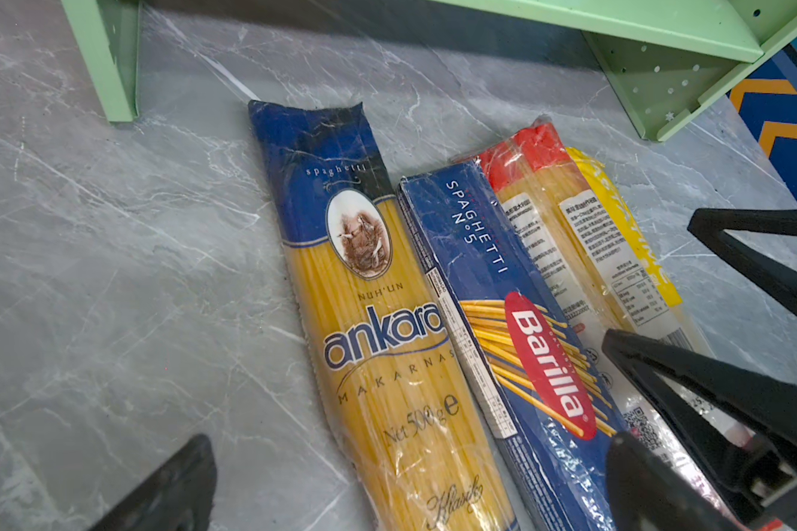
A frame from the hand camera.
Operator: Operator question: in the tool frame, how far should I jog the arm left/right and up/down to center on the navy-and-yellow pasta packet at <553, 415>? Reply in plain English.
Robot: It's 7.9 cm right and 9.7 cm down in the gripper's frame.
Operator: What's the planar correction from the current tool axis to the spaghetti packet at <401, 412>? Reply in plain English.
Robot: To center the spaghetti packet at <401, 412> on the tool axis, the gripper moves 0.4 cm left and 7.7 cm down.
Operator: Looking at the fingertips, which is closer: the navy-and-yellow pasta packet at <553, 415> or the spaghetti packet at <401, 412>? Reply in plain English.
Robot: The spaghetti packet.
